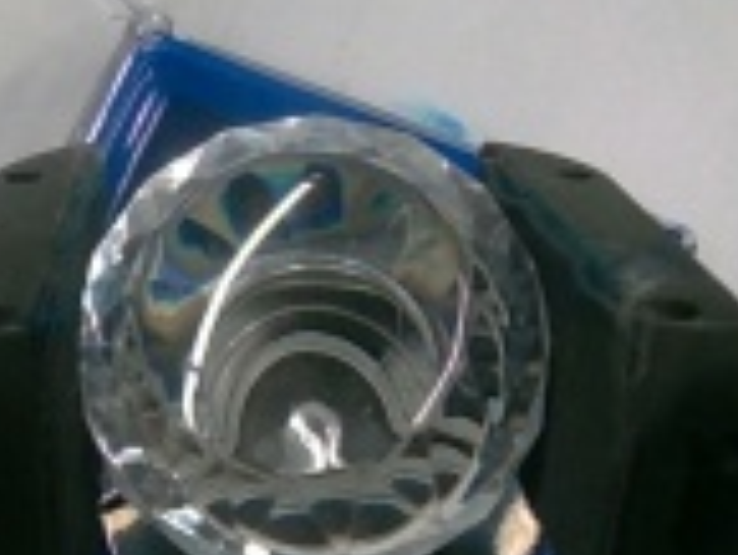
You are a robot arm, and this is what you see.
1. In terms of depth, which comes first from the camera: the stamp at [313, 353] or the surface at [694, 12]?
It's the stamp at [313, 353].
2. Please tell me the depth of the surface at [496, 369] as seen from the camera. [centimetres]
The surface at [496, 369] sits about 9.8 cm away.
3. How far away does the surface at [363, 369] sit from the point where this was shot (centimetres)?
Its depth is about 10.2 cm.
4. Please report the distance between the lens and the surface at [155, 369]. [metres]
About 0.097 m from the camera.
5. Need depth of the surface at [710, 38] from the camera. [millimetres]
That's 183 mm.
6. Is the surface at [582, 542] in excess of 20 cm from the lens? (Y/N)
N
